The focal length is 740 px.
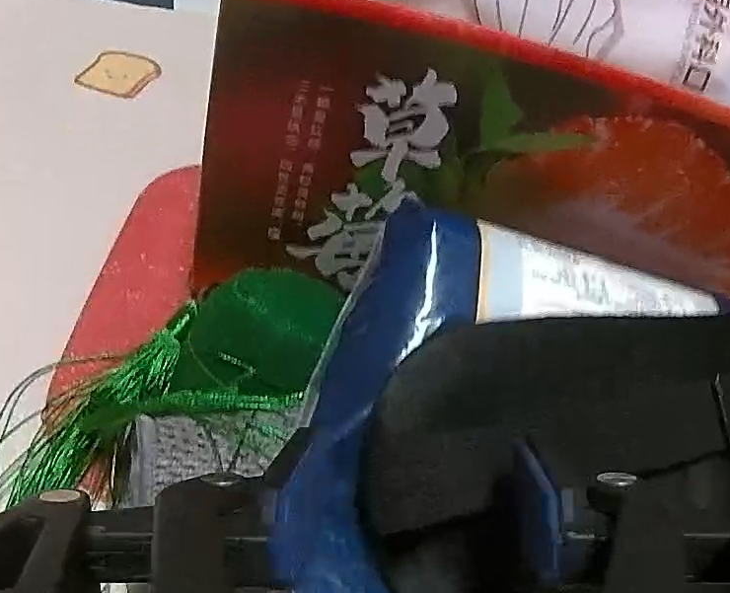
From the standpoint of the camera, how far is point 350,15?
196 mm

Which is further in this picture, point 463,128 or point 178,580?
point 463,128

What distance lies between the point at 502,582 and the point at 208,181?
6.22 inches

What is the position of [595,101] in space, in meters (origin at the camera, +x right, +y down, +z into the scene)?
(0.068, -0.058, 0.208)

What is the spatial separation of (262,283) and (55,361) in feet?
0.295

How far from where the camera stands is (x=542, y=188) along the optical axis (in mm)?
231

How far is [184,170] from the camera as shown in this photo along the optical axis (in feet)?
1.088

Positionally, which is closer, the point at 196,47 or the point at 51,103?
the point at 51,103

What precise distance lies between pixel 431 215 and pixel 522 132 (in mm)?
41

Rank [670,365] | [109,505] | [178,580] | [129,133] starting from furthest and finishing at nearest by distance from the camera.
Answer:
[129,133] > [109,505] > [670,365] > [178,580]

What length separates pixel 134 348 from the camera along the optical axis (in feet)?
0.840

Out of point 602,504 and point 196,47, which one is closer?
point 602,504

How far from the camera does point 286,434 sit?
190 mm

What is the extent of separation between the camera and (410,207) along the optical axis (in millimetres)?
212

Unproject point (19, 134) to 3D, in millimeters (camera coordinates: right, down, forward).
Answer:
(-169, -76, 324)

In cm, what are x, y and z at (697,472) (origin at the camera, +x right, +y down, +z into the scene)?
(8.1, 4.4, 16.5)

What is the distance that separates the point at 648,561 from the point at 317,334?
144mm

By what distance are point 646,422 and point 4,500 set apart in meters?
0.186

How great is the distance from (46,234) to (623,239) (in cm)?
22.5

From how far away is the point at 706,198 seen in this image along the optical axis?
22.9cm

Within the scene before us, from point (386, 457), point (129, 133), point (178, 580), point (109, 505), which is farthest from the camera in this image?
point (129, 133)

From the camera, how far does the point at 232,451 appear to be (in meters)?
0.180

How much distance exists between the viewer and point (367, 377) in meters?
0.181
